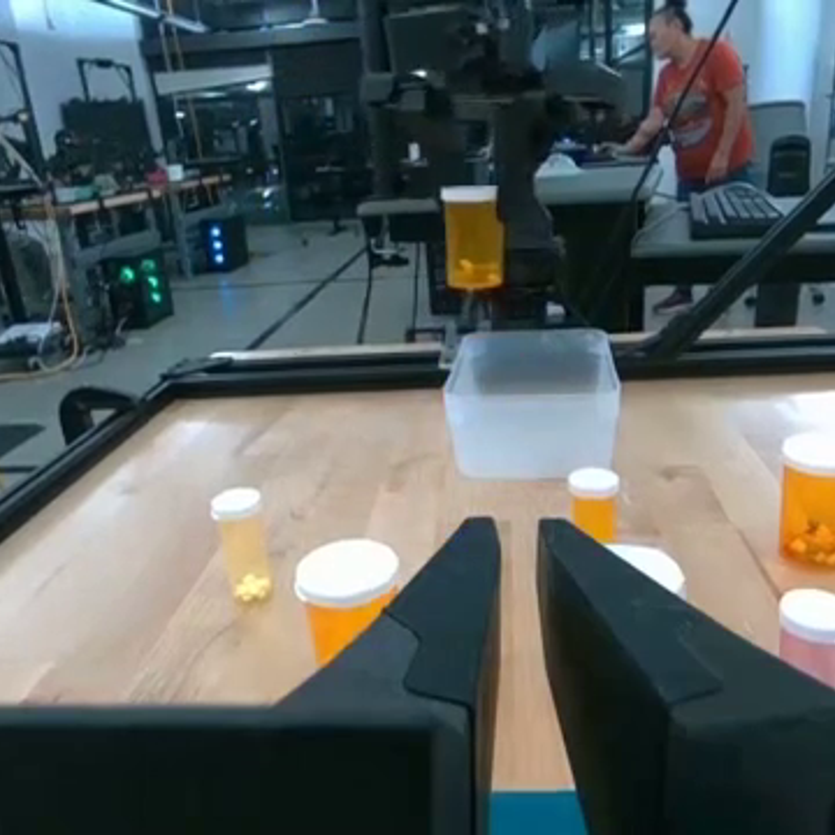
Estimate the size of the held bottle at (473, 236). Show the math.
Real size ≈ 7.8 cm
Edges: (471, 187), (477, 294)
Size in pixels = sqrt((477 - 471)^2 + (294 - 187)^2) = 107 px
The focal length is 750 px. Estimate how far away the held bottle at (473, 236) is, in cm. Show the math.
Depth = focal length * real size / size in pixels = 750 * 7.8 / 107 = 54.7 cm
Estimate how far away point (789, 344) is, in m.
0.756
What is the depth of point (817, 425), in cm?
60.4
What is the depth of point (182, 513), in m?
0.532
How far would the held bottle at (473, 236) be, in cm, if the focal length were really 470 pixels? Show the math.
Depth = focal length * real size / size in pixels = 470 * 7.8 / 107 = 34.3 cm
